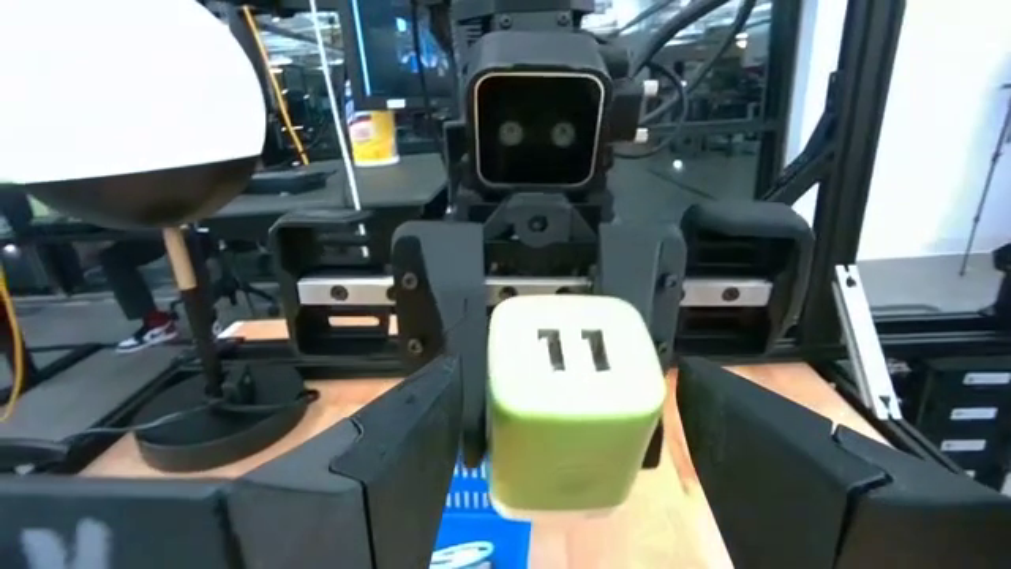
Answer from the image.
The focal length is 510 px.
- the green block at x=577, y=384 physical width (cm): 3
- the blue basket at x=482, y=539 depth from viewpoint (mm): 358
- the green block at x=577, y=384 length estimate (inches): 2
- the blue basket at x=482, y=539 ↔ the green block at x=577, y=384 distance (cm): 31
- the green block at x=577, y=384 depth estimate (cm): 10
